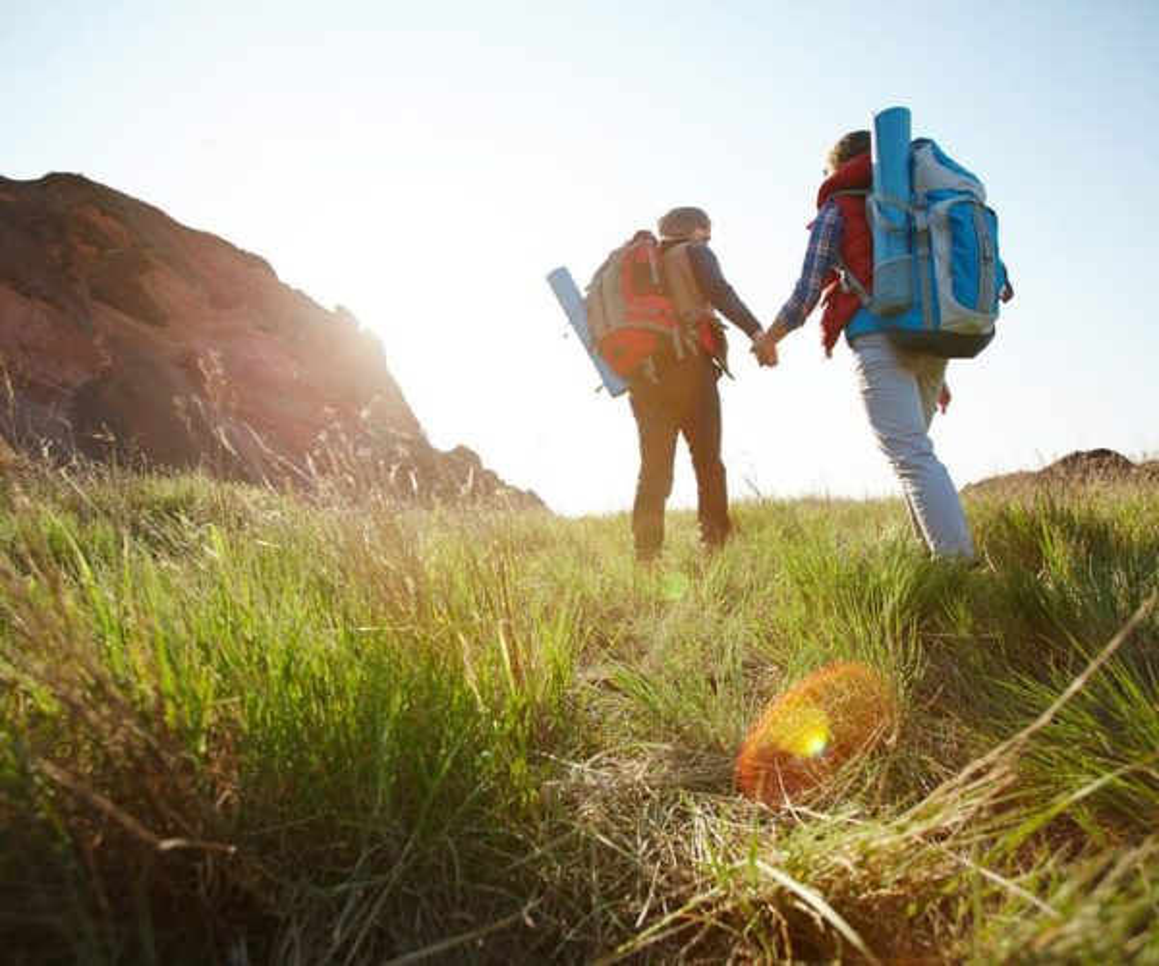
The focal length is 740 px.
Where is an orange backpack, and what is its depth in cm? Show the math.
Location: (632, 306)
Endpoints: (630, 375), (636, 232)
Apparent size = sqrt((636 - 630)**2 + (375 - 232)**2) = 143 px
Actual size ~ 64.3 cm
Depth = focal length * actual size / apparent size = 740 * 64.3 / 143 = 332.7 cm
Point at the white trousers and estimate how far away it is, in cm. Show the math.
Location: (908, 437)
Endpoints: (877, 333), (951, 555)
Apparent size = sqrt((951 - 877)**2 + (555 - 333)**2) = 234 px
Actual size ~ 77.1 cm
Depth = focal length * actual size / apparent size = 740 * 77.1 / 234 = 243.8 cm
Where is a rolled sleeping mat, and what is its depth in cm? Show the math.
Location: (891, 213)
Endpoints: (891, 109), (891, 313)
Apparent size = 313 - 109 = 204 px
Actual size ~ 65.0 cm
Depth = focal length * actual size / apparent size = 740 * 65.0 / 204 = 235.8 cm
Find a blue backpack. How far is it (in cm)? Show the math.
Location: (932, 248)
Endpoints: (899, 109), (957, 356)
Apparent size = sqrt((957 - 899)**2 + (356 - 109)**2) = 254 px
Actual size ~ 79.3 cm
Depth = focal length * actual size / apparent size = 740 * 79.3 / 254 = 231.0 cm
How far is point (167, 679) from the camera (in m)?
1.144
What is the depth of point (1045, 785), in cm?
126.2
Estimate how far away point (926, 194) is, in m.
2.361
